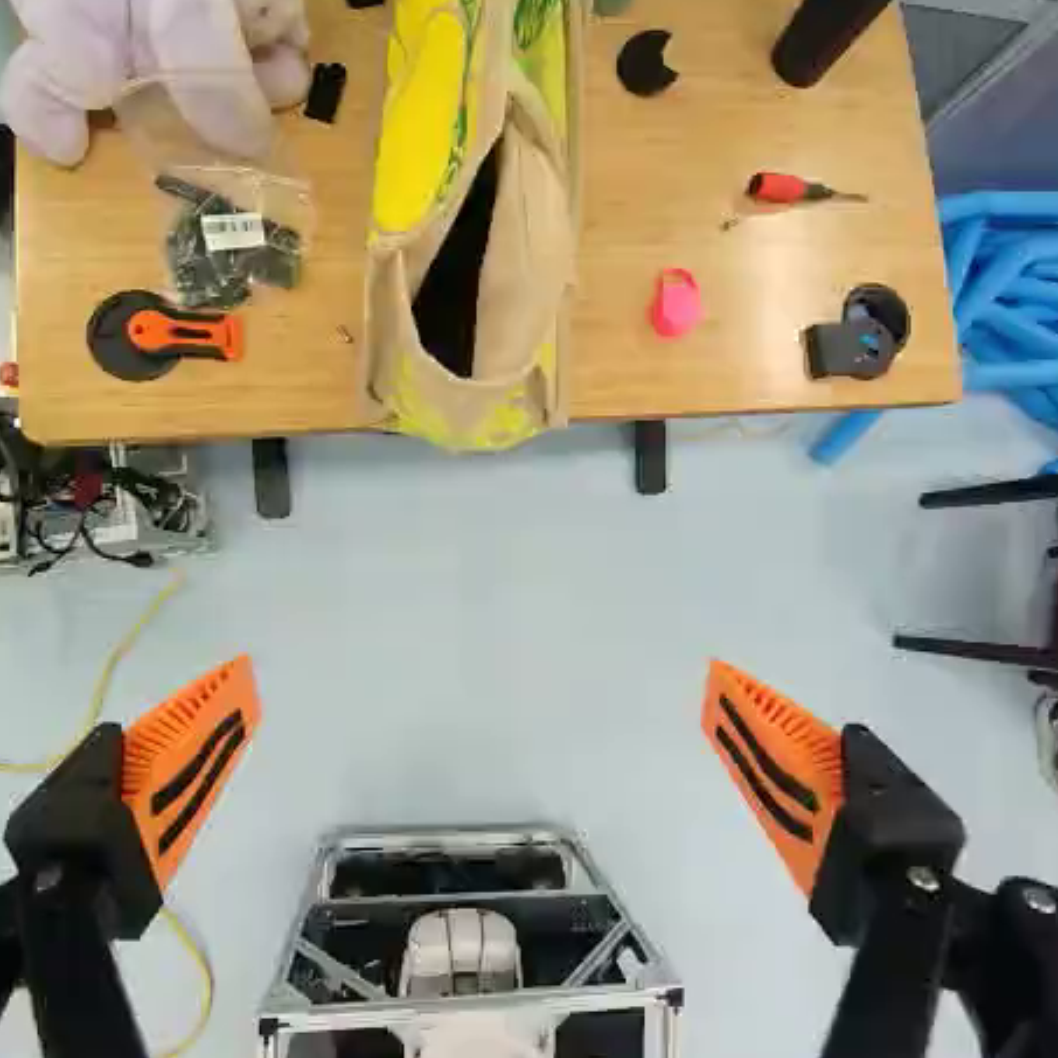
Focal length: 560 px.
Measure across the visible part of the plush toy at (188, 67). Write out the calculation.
Physical size: about 26.5 cm
Opposite edges: (5, 67), (307, 67)
Apparent size = 307 - 5 = 302 px
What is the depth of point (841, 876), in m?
0.11
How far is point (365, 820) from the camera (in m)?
1.19
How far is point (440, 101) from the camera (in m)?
0.44
